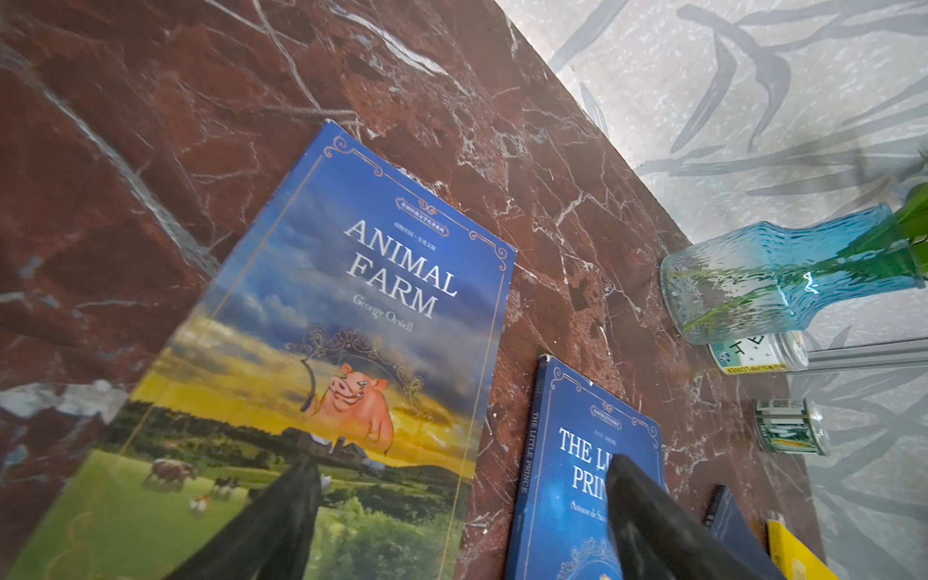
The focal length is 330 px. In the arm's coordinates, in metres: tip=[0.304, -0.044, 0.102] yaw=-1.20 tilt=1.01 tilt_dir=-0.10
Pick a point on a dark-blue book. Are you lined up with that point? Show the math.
Dark-blue book: pixel (726, 522)
Going straight down, the gripper lands at: (367, 456)
Gap right in the image ≈ 0.411 m
Gap up in the image ≈ -0.077 m
Image right, in the arm's axes = (cos(yaw), sin(yaw)) = (cos(-1.20), sin(-1.20)) = (0.362, -0.932)
Image up, in the arm's axes = (-sin(yaw), cos(yaw)) = (0.932, 0.362)
Move = gap right × image right + gap up × image up = 0.411 × (0.362, -0.932) + (-0.077) × (0.932, 0.362) = (0.077, -0.411) m
New position = tip + move = (0.304, -0.044) + (0.077, -0.411) = (0.381, -0.455) m
Distance to move = √(0.077² + (-0.411)²) = 0.418 m
Lined up (within 0.02 m)? 0.418 ≥ 0.02, so no
